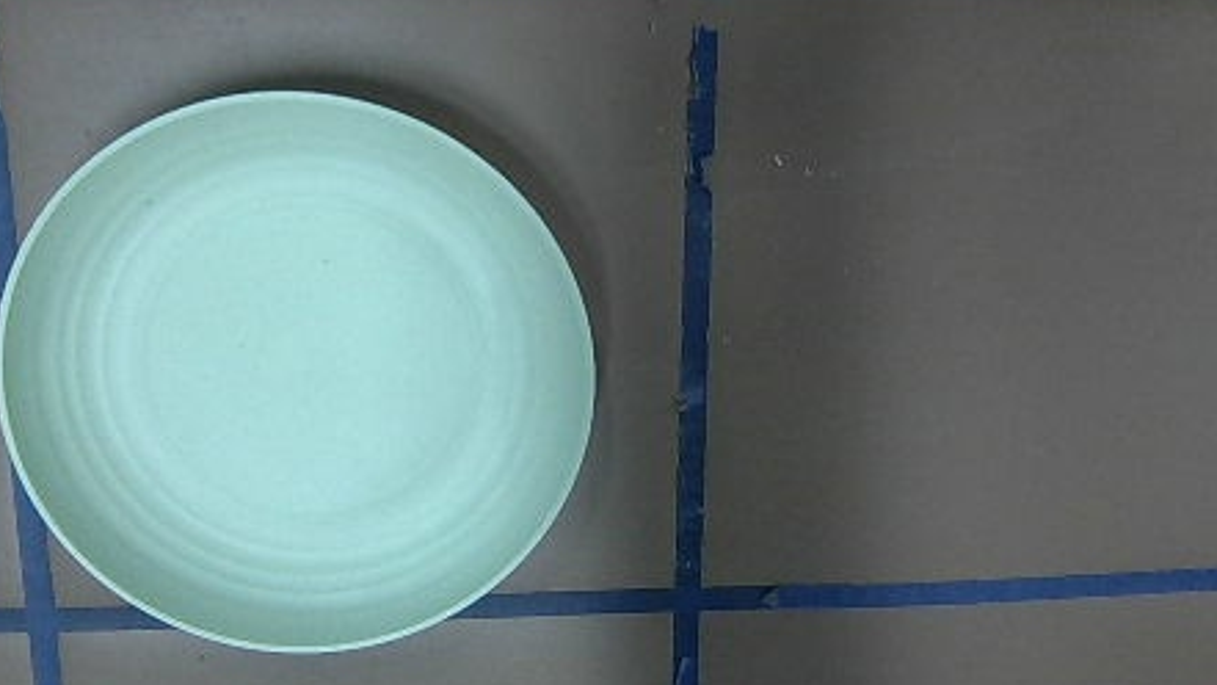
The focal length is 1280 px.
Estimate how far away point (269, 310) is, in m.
0.453
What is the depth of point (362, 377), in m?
0.462
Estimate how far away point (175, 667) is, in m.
0.489
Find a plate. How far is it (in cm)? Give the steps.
Position in the image: (299, 357)
Edge pixels: (295, 92), (295, 650)
Apparent size = 650 - 92 = 558 px
Actual size ≈ 20.3 cm
Depth = focal length * actual size / apparent size = 1280 * 20.3 / 558 = 46.6 cm
